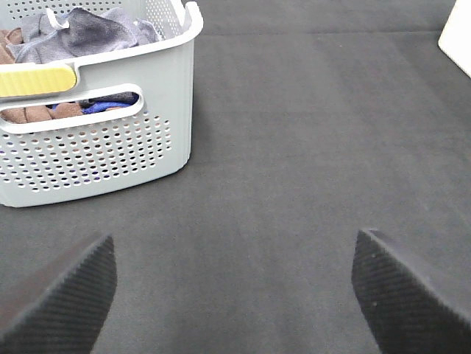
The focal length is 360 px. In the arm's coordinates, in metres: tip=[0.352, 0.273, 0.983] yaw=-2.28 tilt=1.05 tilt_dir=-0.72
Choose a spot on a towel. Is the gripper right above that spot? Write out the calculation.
Towel: pixel (96, 32)
Going straight down, the gripper lands: below the image
Gap right in the image ≈ -0.170 m
Gap up in the image ≈ 0.376 m
Image right, in the arm's axes = (cos(yaw), sin(yaw)) = (cos(-2.28), sin(-2.28)) = (-0.651, -0.759)
Image up, in the arm's axes = (-sin(yaw), cos(yaw)) = (0.759, -0.651)
Move = gap right × image right + gap up × image up = -0.170 × (-0.651, -0.759) + 0.376 × (0.759, -0.651) = (0.396, -0.116) m
Target = tip + move = (0.352, 0.273) + (0.396, -0.116) = (0.748, 0.157) m
Length of the move = √(0.396² + (-0.116)²) = 0.413 m
Lined up (within 0.02 m)? 0.413 ≥ 0.02, so no
